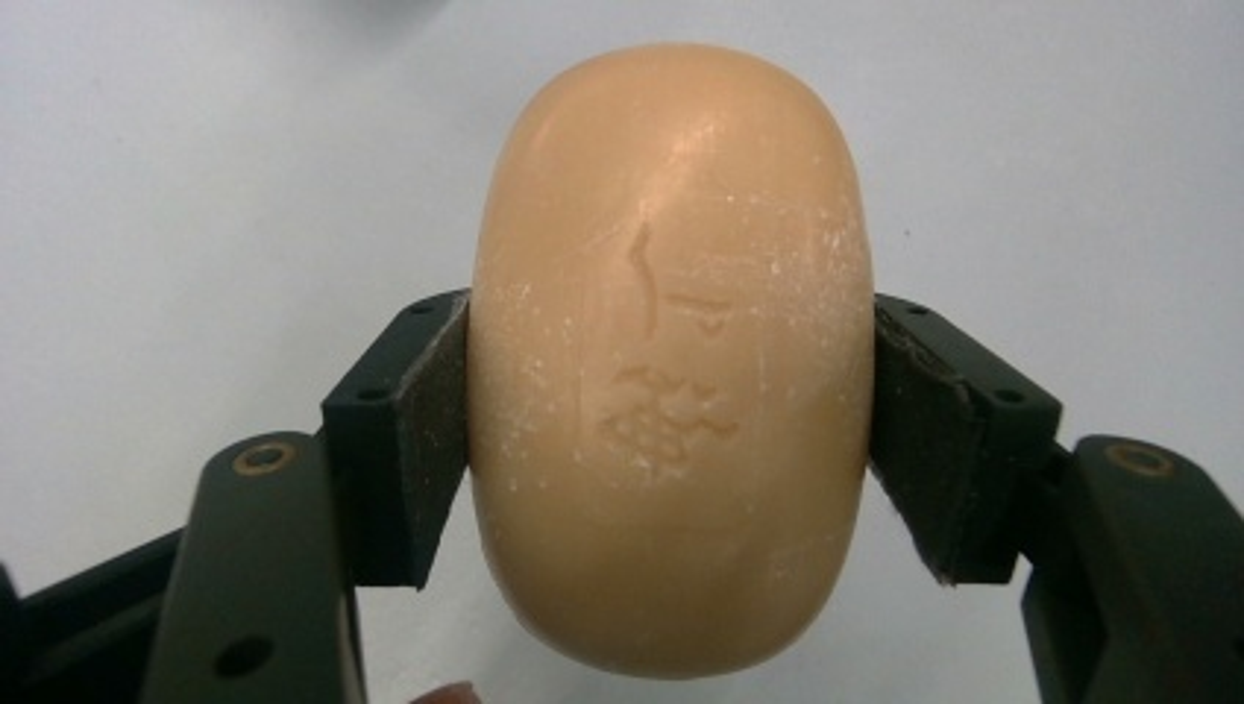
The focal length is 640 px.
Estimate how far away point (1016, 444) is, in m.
0.071
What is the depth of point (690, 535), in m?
0.076
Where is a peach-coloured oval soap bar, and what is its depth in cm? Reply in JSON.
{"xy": [670, 338], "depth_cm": 7.3}
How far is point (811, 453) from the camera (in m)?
0.078
